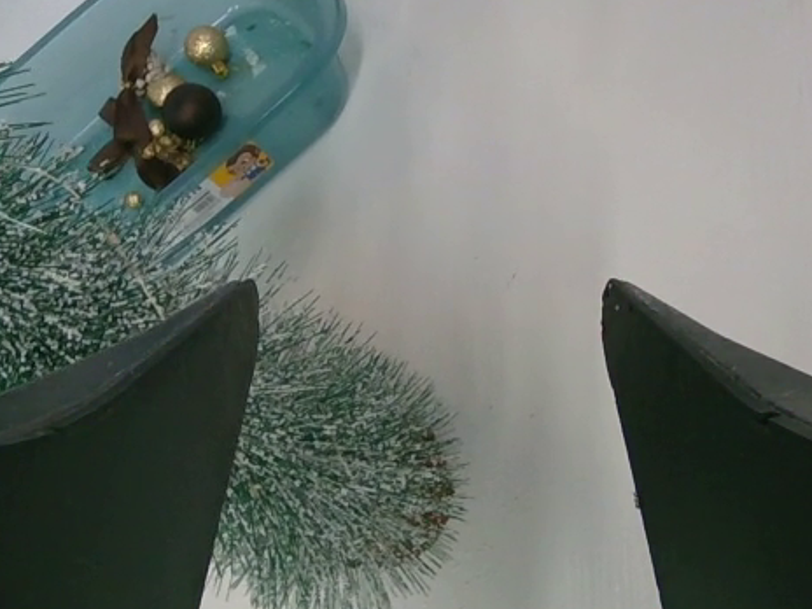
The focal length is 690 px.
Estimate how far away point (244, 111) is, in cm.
58.2
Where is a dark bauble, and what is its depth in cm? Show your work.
Position in the image: (189, 111)
Edges: (166, 98), (219, 125)
Apparent size = sqrt((219 - 166)^2 + (125 - 98)^2) = 59 px
Real size: about 4.7 cm
Depth = focal length * real size / apparent size = 690 * 4.7 / 59 = 55.0 cm
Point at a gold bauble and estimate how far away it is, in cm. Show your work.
Position in the image: (205, 44)
Edges: (187, 35), (228, 57)
Apparent size = sqrt((228 - 187)^2 + (57 - 35)^2) = 47 px
Real size: about 4.0 cm
Depth = focal length * real size / apparent size = 690 * 4.0 / 47 = 58.7 cm
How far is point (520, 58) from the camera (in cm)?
51.2
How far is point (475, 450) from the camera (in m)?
0.404
